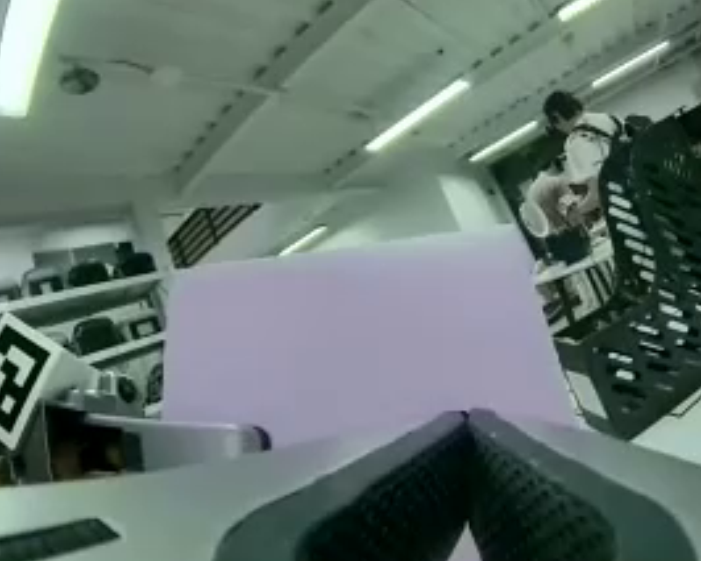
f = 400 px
Does the spot at x=378, y=264 or the spot at x=151, y=243 sit farther from the camera?
A: the spot at x=378, y=264
B: the spot at x=151, y=243
B

Between the spot at x=341, y=159 and the spot at x=243, y=127, which is at greater depth?
A: the spot at x=243, y=127
B: the spot at x=341, y=159
B

When you look at this photo, can you tell me which of the two, the spot at x=222, y=272 or the spot at x=362, y=388, is positioned farther away from the camera that took it?
A: the spot at x=362, y=388
B: the spot at x=222, y=272
B

Roughly how far is the spot at x=552, y=367 from the spot at x=362, y=388 in the actual scene?
A: 8.1 cm
B: 16.2 cm
C: 5.7 cm
D: 11.4 cm
D

How far from the spot at x=243, y=127 is the spot at x=378, y=264?
A: 615.3 cm
B: 328.6 cm
B

Let me know the depth of the spot at x=552, y=367.
A: 6.7 cm
B: 21.9 cm
C: 39.7 cm
D: 12.1 cm
B

What's the length of the vector from the spot at x=222, y=272 to the spot at x=341, y=159?
A: 1969.6 cm
B: 261.8 cm
C: 1005.2 cm
D: 513.0 cm
D

